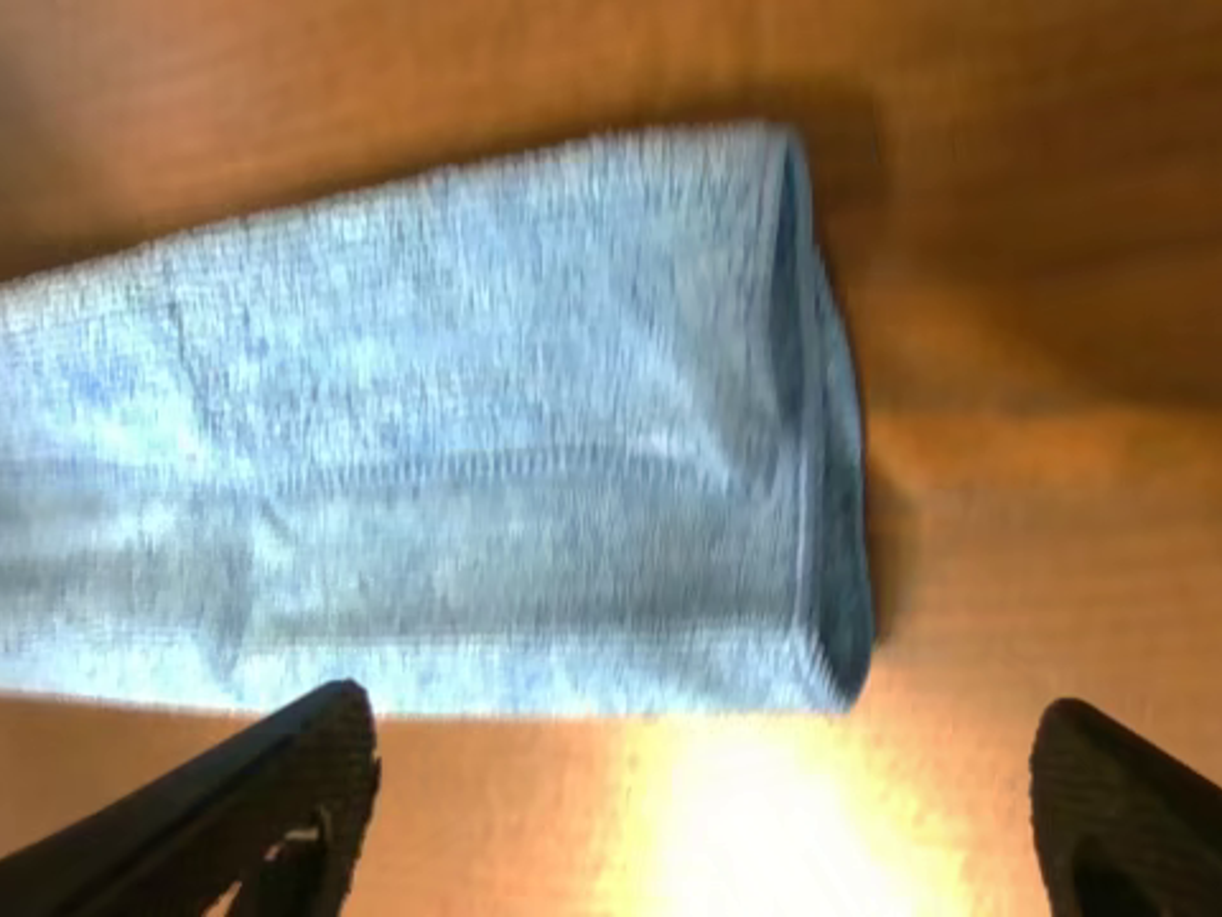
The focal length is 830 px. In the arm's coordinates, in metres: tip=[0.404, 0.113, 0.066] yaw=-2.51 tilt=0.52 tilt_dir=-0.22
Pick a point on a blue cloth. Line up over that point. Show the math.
Blue cloth: at (411, 436)
Going straight down, the gripper lands at: (799, 652)
Gap right in the picture ≈ -0.092 m
Gap up in the picture ≈ 0.034 m
Picture right, in the arm's axes = (cos(yaw), sin(yaw)) = (cos(-2.51), sin(-2.51)) = (-0.807, -0.590)
Picture up, in the arm's axes = (-sin(yaw), cos(yaw)) = (0.590, -0.807)
Move = gap right × picture right + gap up × picture up = -0.092 × (-0.807, -0.590) + 0.034 × (0.590, -0.807) = (0.094, 0.027) m
Target = tip + move = (0.404, 0.113) + (0.094, 0.027) = (0.498, 0.140) m
Distance to move = √(0.094² + 0.027²) = 0.098 m
Lined up before the move (within 0.02 m)? 0.098 ≥ 0.02, so no
